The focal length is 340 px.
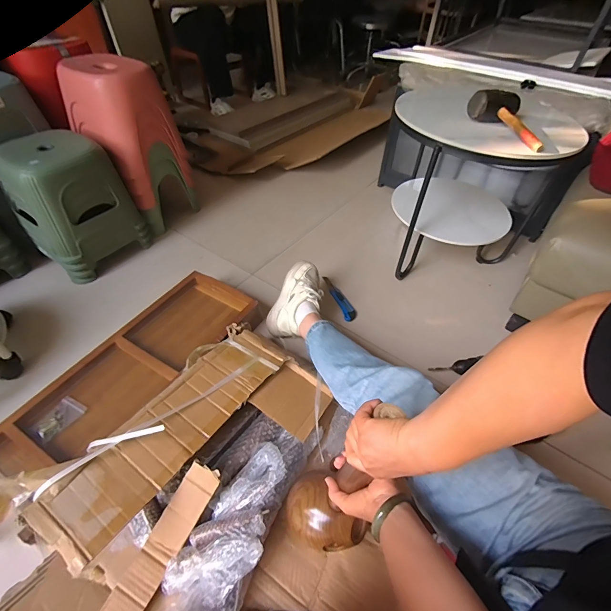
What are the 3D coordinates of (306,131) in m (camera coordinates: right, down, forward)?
(0.004, -0.968, 1.896)

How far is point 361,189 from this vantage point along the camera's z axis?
5.238ft

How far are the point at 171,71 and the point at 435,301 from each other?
93.21 inches

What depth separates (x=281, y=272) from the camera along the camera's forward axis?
1200mm

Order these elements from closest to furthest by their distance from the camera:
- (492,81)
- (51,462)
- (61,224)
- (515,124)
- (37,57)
(51,462), (515,124), (61,224), (37,57), (492,81)

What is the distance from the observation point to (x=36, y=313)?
1025mm

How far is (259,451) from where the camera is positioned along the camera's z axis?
67.3cm

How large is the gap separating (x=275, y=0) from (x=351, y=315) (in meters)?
1.922

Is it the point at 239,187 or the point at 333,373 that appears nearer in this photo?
the point at 333,373

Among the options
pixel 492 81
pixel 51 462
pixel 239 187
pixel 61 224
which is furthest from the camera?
pixel 239 187

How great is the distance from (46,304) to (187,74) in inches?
77.85

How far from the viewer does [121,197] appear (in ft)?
3.629

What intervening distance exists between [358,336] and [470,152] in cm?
55.2

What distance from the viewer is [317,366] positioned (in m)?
0.802

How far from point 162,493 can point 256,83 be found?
2688mm

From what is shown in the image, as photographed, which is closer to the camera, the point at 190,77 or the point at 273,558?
the point at 273,558

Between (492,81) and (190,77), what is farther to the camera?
(190,77)

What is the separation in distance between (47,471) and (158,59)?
2561 mm

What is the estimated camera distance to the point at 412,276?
3.913ft

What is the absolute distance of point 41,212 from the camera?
961mm

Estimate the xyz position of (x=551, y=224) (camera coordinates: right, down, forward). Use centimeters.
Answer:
(62.7, -20.6, 86.9)

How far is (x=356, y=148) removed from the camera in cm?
185.4

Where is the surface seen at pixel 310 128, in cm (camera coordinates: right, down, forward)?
(2.6, -100.6, 194.5)
